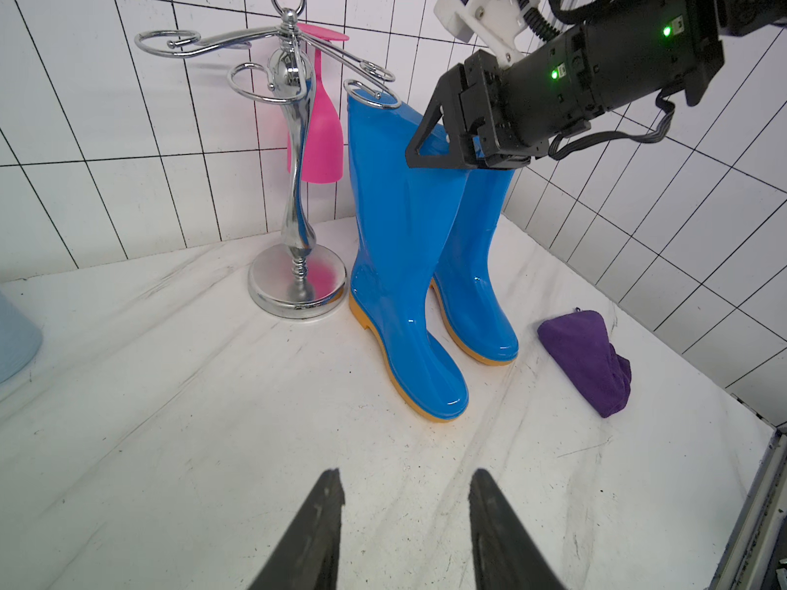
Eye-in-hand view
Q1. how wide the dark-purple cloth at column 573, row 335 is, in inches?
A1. I'd say 3.0 inches.

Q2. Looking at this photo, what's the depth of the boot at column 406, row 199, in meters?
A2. I'd say 0.337 meters.

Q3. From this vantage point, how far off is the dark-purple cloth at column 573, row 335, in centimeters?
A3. Looks like 50.3 centimeters.

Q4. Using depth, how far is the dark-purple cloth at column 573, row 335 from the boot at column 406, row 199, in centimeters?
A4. It's about 34.3 centimeters.

